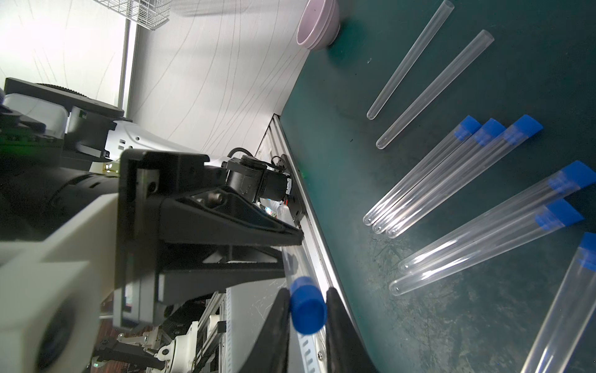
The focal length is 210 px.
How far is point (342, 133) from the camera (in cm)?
37.3
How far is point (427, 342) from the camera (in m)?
0.197
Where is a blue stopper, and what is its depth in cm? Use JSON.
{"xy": [307, 303], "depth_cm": 8.1}
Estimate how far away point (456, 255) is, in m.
0.193
